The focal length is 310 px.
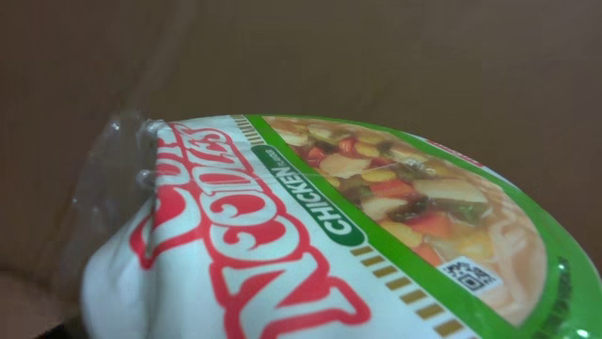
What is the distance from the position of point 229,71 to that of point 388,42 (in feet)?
0.358

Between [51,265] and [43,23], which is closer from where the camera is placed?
[43,23]

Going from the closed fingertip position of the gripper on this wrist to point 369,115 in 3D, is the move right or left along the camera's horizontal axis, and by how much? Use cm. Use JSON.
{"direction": "right", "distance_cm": 5.2}

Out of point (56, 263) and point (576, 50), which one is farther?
point (56, 263)

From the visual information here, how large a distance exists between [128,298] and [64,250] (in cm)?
30.2

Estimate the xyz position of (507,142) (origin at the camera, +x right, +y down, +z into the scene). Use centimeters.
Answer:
(15.9, -1.9, 23.0)

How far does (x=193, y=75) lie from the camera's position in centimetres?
21.4

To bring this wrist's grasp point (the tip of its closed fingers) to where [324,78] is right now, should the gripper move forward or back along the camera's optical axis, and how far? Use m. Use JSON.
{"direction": "forward", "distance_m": 0.117}

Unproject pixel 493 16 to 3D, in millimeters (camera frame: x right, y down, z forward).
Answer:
(123, -96, 191)

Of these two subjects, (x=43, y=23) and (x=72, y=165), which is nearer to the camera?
(x=43, y=23)

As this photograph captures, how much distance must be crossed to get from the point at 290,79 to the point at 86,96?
0.151 meters

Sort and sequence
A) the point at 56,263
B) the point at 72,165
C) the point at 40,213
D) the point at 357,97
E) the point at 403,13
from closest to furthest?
1. the point at 403,13
2. the point at 357,97
3. the point at 72,165
4. the point at 40,213
5. the point at 56,263

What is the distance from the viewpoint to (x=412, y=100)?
0.218m

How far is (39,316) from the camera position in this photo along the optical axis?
0.291m

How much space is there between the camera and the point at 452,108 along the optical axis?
219mm

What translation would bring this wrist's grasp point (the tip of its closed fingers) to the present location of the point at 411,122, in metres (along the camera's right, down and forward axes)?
(0.084, -0.068, 0.130)

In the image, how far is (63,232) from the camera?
0.287m

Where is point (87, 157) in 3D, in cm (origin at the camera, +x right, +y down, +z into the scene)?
(-17.3, -0.9, 24.8)

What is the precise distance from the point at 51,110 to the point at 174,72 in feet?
0.343

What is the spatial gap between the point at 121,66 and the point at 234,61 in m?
0.080

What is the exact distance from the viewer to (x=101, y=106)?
22.6 centimetres

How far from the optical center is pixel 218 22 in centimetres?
19.6

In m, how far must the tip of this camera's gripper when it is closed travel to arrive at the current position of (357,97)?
0.156

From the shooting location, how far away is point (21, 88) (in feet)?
0.726

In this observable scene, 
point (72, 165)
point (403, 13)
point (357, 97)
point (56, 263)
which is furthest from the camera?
point (56, 263)

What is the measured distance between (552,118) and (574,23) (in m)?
0.063

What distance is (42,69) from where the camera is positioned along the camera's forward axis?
21.4 cm
